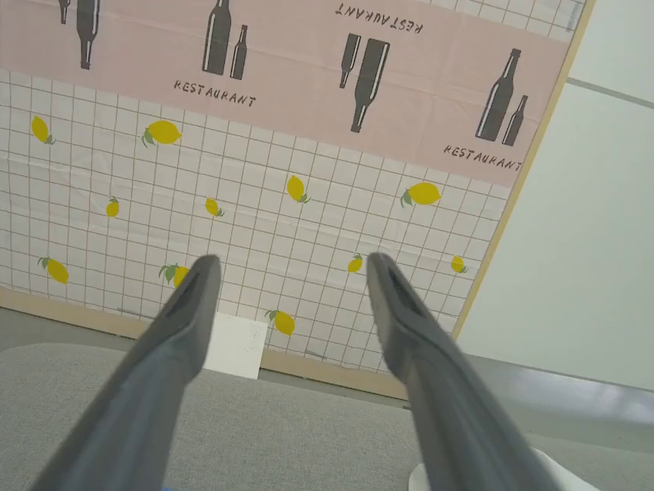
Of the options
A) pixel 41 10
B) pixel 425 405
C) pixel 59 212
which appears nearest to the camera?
pixel 425 405

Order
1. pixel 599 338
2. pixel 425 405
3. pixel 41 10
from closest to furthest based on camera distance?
pixel 425 405
pixel 41 10
pixel 599 338

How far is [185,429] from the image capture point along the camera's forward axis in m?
0.35

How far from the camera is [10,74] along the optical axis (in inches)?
28.49

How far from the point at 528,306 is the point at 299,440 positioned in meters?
1.04

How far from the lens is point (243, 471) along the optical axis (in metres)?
0.33

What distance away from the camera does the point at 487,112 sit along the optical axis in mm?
835

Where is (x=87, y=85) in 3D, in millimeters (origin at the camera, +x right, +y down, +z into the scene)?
(-518, -348, 747)

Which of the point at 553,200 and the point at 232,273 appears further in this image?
the point at 553,200

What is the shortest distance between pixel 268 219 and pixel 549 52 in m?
0.68

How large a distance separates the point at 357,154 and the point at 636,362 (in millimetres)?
1189

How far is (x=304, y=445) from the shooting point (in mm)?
379

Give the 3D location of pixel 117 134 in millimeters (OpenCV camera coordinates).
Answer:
(-469, -249, 787)

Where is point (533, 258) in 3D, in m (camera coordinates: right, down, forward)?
(0.587, 0.036, 1.163)

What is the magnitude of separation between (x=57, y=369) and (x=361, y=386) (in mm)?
809

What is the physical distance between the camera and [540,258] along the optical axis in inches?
45.83

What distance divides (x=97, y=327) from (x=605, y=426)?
5.062ft

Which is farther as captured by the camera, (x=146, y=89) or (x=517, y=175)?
(x=517, y=175)

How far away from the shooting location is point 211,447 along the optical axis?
34.2 cm

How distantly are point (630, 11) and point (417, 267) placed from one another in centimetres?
79.9

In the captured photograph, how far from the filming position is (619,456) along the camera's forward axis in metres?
0.52

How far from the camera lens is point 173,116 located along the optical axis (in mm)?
785

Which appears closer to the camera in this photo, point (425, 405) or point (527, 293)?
point (425, 405)
